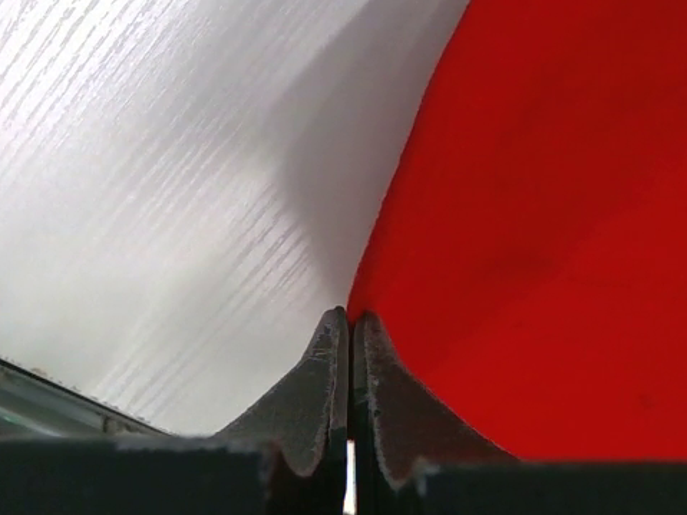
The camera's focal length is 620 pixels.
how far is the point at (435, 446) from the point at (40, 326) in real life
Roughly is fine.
Roughly 167 mm in a straight line.
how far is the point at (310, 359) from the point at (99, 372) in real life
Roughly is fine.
Roughly 130 mm in a straight line.
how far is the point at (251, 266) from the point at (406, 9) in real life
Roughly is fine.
Roughly 92 mm in a straight line.
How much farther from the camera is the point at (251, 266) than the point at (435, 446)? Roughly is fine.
It's 129 mm farther away.
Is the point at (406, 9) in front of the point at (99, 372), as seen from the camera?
Yes
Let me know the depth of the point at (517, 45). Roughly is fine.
Estimated at 170 mm.
